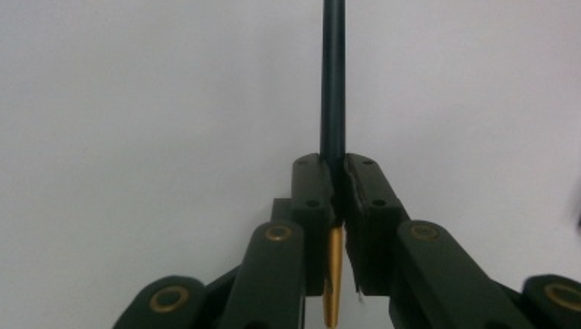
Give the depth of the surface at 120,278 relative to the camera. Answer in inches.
5.1 inches
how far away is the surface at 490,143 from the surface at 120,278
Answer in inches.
7.2 inches
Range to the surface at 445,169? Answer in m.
0.158 metres
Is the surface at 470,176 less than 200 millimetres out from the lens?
Yes
